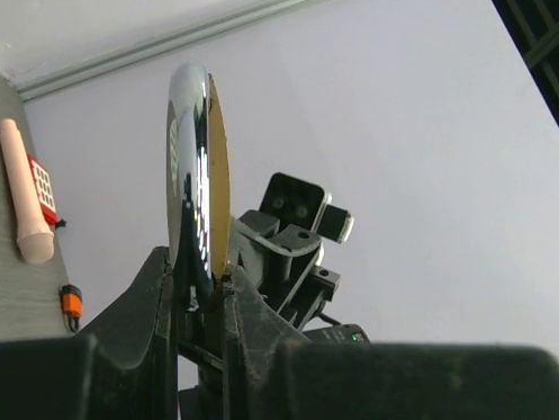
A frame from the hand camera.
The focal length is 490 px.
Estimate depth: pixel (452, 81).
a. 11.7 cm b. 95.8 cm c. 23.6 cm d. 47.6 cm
b.
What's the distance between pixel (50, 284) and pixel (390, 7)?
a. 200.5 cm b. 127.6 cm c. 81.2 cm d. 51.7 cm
c.
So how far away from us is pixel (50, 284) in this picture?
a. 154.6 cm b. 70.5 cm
b.
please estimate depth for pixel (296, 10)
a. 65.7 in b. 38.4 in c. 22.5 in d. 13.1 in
b.
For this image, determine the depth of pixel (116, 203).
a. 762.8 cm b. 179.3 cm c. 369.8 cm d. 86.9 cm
d.
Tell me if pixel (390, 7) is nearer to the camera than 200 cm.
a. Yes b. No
a.
